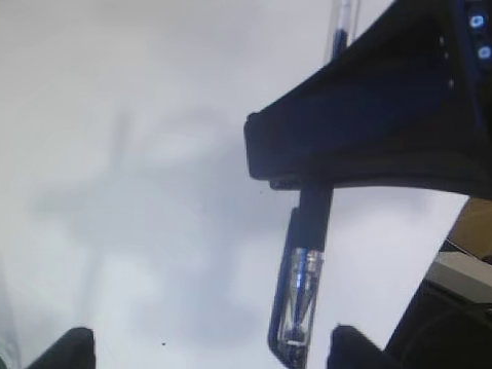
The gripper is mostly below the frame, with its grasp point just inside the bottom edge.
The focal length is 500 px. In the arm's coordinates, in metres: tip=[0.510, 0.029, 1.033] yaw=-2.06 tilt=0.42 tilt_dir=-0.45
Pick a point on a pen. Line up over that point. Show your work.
Pen: at (301, 298)
Going straight down, the gripper lands at: (211, 291)
Gap right in the picture ~ 0.029 m
Gap up in the picture ~ 0.012 m
Picture right, in the arm's axes = (cos(yaw), sin(yaw)) = (cos(-2.06), sin(-2.06)) = (-0.470, -0.883)
Picture up, in the arm's axes = (-sin(yaw), cos(yaw)) = (0.883, -0.470)
Move = gap right * picture right + gap up * picture up = 0.029 * (-0.470, -0.883) + 0.012 * (0.883, -0.470) = (-0.003, -0.031) m
New position = tip + move = (0.510, 0.029) + (-0.003, -0.031) = (0.507, -0.002) m
Length of the move = sqrt((-0.003)**2 + (-0.031)**2) = 0.031 m
Lined up before moving (within 0.02 m)? 0.031 >= 0.02, so no
